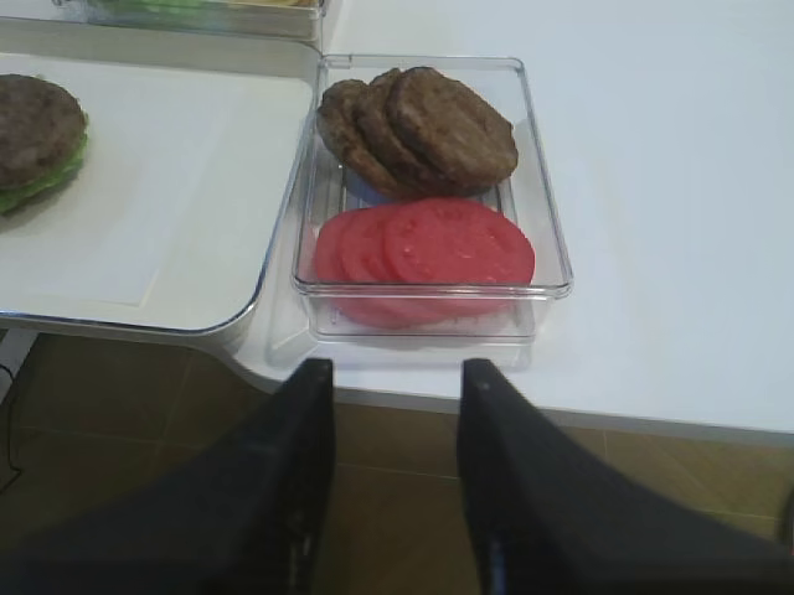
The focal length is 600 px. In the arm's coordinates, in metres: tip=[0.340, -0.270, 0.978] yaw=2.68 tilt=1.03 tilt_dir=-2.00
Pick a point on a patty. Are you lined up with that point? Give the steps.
Patty: pixel (42, 120)
Where the gripper would land, going straight down: (413, 576)
Offset right in the image ≈ -0.212 m
Offset up in the image ≈ 0.234 m
Image right, in the arm's axes = (cos(yaw), sin(yaw)) = (cos(2.68), sin(2.68)) = (-0.895, 0.445)
Image up, in the arm's axes = (-sin(yaw), cos(yaw)) = (-0.445, -0.895)
Move = offset right · image right + offset up · image up = -0.212 · (-0.895, 0.445) + 0.234 · (-0.445, -0.895) = (0.086, -0.304) m
Goal = tip + move = (0.340, -0.270) + (0.086, -0.304) = (0.426, -0.574) m
Distance to move = √(0.086² + (-0.304)²) = 0.316 m
Lined up (within 0.02 m)? 0.316 ≥ 0.02, so no
